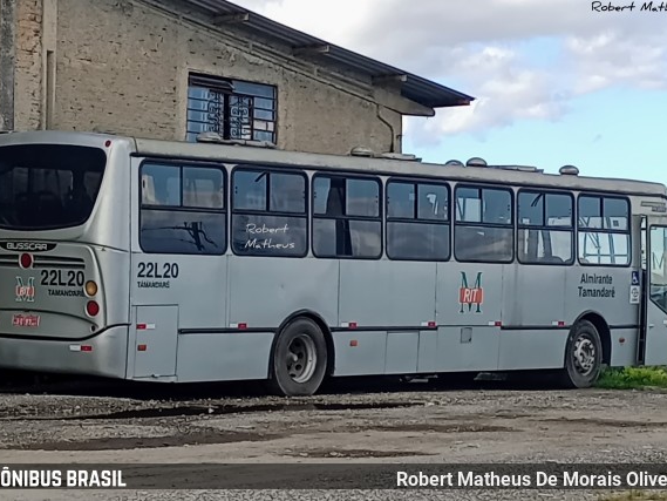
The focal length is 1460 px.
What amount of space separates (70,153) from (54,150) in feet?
0.78

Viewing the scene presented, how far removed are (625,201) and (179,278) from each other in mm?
9033

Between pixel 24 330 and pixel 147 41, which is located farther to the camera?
pixel 147 41

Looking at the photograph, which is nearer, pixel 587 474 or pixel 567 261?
pixel 587 474

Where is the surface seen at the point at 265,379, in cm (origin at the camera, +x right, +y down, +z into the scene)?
(-84, 159, 1803)

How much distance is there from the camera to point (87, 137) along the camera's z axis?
16622mm

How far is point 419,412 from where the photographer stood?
16.7m

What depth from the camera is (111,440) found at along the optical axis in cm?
1288

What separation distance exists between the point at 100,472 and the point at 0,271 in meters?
6.88

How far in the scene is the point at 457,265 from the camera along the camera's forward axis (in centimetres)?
2051

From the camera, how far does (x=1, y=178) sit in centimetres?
1732

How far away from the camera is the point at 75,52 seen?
2197cm

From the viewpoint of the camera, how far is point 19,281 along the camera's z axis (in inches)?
666

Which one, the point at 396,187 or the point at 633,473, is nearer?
the point at 633,473

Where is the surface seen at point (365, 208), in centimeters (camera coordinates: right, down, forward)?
(42, -56, 1924)

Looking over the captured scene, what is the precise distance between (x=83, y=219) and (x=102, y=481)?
648 centimetres

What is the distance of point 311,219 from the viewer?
18.6m

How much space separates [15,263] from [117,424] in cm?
358

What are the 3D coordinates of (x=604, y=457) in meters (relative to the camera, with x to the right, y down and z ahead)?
(2.39, 1.82, 12.89)

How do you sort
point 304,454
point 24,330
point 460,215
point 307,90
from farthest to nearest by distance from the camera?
point 307,90 → point 460,215 → point 24,330 → point 304,454

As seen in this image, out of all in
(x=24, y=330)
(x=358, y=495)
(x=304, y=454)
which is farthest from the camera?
(x=24, y=330)

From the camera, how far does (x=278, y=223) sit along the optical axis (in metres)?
18.2

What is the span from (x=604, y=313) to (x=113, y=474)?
44.3ft
